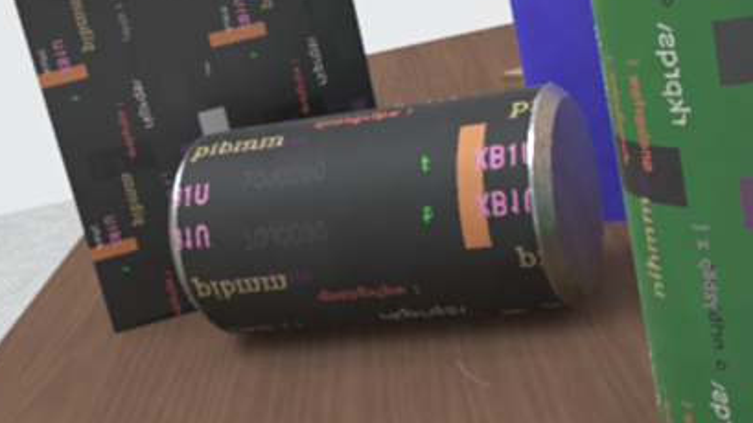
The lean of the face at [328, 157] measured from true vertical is 51°.
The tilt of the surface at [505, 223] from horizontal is 83°.
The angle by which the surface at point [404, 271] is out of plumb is 14°.
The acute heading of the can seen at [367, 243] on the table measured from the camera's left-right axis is 21°.
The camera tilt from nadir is 76°.
